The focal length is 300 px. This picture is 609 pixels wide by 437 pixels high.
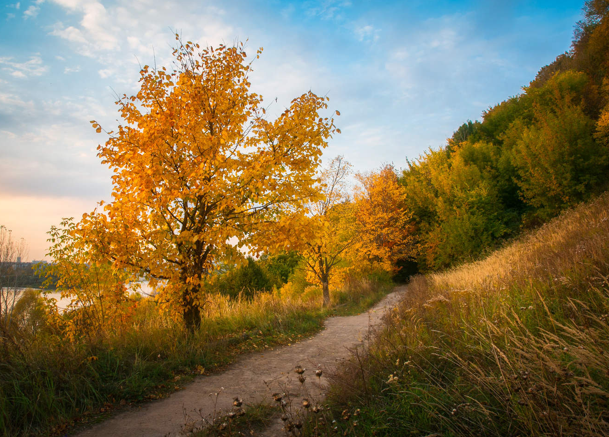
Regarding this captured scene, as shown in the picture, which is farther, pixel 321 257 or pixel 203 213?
pixel 321 257

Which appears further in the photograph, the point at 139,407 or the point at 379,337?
the point at 379,337

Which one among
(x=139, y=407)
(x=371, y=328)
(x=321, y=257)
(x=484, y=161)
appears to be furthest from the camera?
(x=484, y=161)

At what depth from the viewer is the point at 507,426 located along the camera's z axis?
6.61 feet

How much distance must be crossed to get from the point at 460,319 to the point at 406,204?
25.6m

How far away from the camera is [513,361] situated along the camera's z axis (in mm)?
2489

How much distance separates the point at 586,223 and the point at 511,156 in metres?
20.1

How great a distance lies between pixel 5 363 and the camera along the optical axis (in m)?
3.59

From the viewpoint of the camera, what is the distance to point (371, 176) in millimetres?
26045

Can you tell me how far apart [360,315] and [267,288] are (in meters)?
11.6

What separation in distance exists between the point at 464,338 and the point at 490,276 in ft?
10.7

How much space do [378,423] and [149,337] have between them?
13.9 ft

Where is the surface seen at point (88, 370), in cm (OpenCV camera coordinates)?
(-286, 201, 402)

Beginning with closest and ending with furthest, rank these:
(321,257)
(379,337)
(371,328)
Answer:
(379,337)
(371,328)
(321,257)

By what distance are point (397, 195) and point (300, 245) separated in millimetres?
21404

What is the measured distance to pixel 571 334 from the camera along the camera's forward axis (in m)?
2.67

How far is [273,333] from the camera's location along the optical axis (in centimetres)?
737

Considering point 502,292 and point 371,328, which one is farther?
point 371,328

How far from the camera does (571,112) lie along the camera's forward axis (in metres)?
21.4

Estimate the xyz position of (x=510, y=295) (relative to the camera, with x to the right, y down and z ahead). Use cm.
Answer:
(290, 109, 417)

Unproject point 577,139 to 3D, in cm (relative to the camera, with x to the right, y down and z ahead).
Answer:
(1835, -532, 1981)

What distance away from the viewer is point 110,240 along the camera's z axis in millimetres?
4867

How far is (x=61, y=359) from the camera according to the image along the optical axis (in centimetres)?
388
